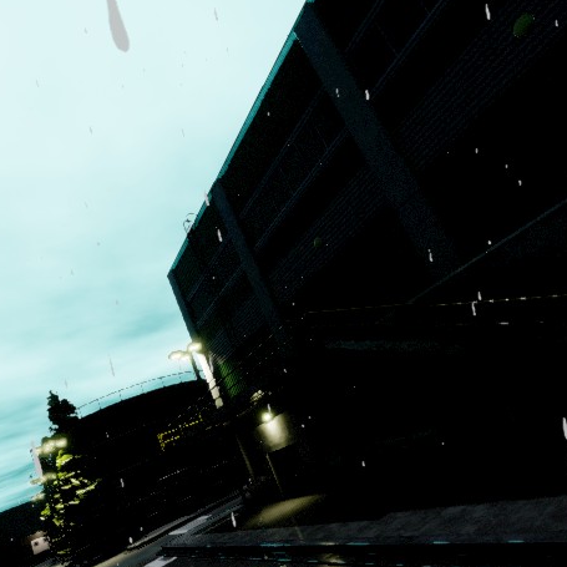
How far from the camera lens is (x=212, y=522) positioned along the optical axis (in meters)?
22.2

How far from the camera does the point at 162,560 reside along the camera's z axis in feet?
61.9

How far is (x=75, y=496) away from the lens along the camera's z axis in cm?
3106

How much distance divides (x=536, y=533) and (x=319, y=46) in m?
14.1

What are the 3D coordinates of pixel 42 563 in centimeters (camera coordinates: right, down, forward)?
(-4165, 4854, 6416)

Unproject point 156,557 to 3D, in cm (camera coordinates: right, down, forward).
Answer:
(-700, 1508, 2039)

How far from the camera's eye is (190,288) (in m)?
24.0

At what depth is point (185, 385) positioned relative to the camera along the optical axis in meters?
41.3

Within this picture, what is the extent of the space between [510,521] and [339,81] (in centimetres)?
1248

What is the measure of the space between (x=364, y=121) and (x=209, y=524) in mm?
22334

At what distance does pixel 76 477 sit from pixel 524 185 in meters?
36.8

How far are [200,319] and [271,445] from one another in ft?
28.4

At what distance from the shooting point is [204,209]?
69.7ft

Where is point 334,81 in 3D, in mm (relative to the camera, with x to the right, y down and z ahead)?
(1604, -6246, 13306)

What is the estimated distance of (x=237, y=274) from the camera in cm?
1962

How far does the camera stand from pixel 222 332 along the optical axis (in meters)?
21.6

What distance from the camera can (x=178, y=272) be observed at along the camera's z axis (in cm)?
2490
